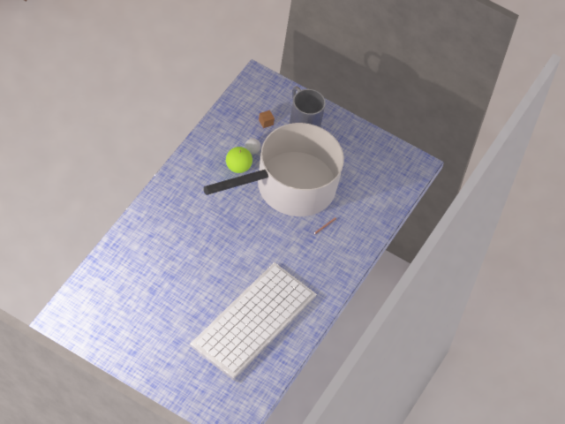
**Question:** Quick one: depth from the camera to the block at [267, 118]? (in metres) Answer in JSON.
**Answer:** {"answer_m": 4.01}

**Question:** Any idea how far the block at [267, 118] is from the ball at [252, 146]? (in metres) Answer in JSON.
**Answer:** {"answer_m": 0.10}

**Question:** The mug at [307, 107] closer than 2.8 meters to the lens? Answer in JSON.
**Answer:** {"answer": false}

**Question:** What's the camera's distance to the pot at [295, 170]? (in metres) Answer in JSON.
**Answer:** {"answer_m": 3.96}

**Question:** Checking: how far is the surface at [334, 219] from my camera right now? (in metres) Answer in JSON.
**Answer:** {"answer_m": 3.89}

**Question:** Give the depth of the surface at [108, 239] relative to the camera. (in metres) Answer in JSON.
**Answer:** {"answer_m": 3.79}

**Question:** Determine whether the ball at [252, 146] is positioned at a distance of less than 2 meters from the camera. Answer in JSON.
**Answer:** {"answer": false}

